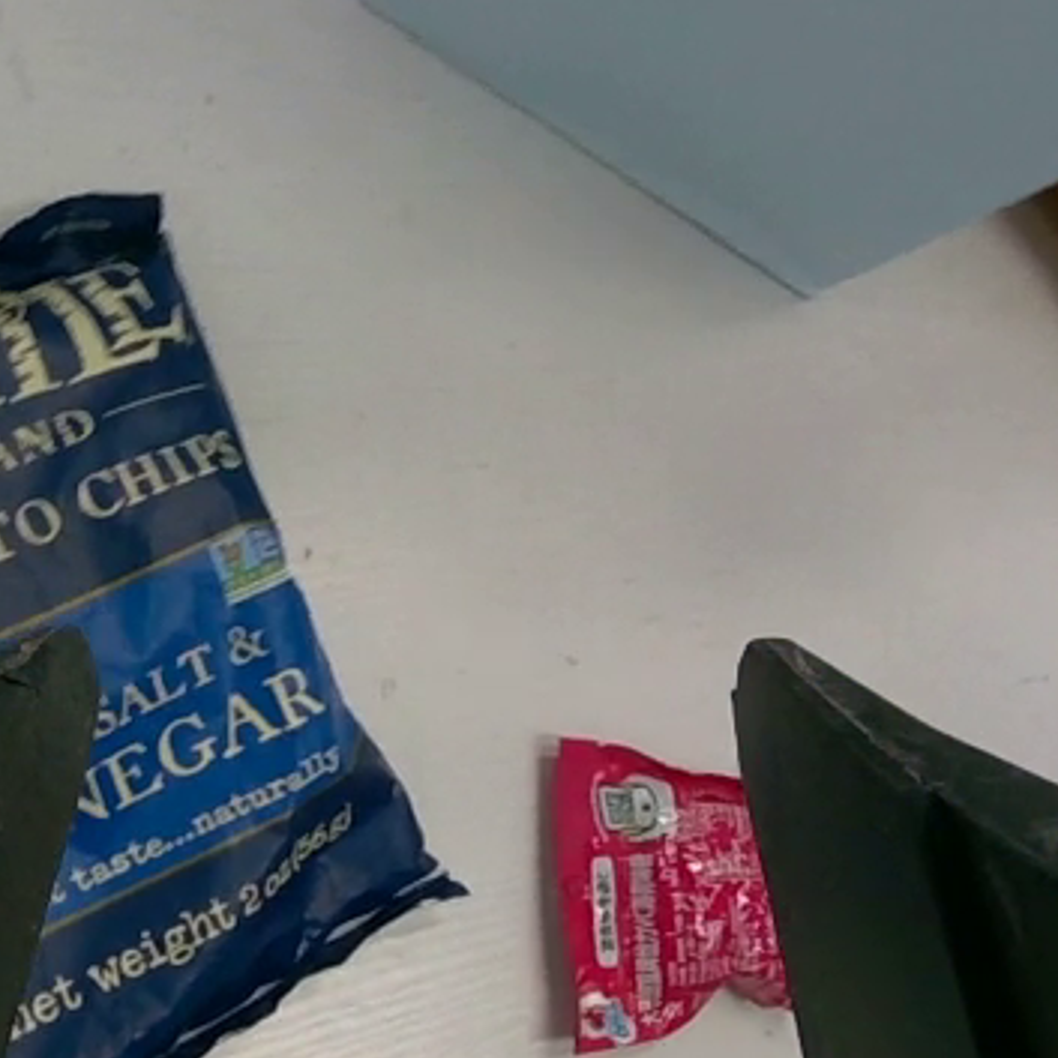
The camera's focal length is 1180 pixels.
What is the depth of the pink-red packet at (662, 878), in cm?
35.0
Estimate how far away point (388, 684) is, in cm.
33.8
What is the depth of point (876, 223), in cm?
41.5
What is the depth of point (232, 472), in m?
0.28
